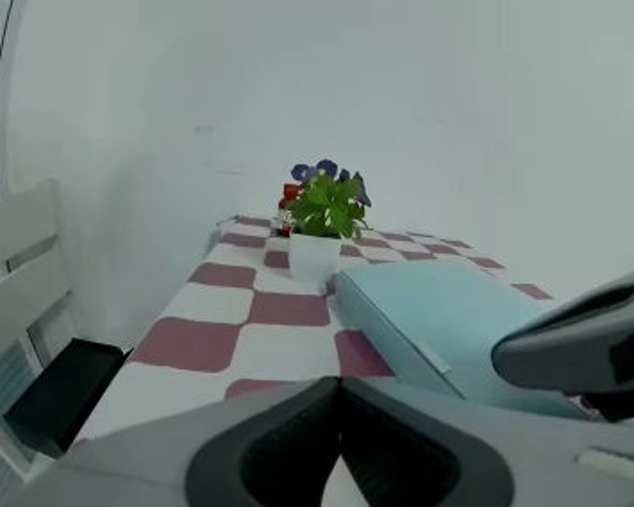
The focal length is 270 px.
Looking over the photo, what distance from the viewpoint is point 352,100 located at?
59.9 centimetres

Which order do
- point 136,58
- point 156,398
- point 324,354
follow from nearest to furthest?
point 156,398 → point 324,354 → point 136,58

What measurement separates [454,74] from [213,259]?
738mm

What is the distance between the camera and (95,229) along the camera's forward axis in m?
0.63

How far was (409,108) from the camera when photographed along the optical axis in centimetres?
61.5

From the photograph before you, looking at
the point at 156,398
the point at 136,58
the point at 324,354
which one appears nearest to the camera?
the point at 156,398

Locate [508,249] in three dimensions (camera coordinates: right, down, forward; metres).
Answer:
(0.653, -0.015, 0.798)

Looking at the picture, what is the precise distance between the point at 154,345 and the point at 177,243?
0.54 m

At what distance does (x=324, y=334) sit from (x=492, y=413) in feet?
0.67

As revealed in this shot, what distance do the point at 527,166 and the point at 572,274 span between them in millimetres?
614

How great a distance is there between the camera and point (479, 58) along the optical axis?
1.874ft

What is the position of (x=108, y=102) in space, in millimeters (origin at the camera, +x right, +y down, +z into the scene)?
(-521, -369, 528)

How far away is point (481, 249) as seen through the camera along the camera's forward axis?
2.571 ft

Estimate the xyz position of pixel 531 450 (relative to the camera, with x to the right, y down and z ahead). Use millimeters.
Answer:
(47, 45, 42)

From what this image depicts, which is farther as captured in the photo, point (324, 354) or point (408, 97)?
point (408, 97)

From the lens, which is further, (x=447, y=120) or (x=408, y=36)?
(x=447, y=120)

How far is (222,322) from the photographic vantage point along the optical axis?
0.25 meters

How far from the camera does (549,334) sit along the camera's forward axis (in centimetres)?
10.3

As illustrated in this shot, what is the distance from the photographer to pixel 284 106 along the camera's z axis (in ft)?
1.94

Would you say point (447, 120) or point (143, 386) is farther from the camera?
point (447, 120)

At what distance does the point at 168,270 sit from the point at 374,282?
62.6cm

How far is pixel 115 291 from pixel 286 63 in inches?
30.82

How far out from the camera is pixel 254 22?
507mm
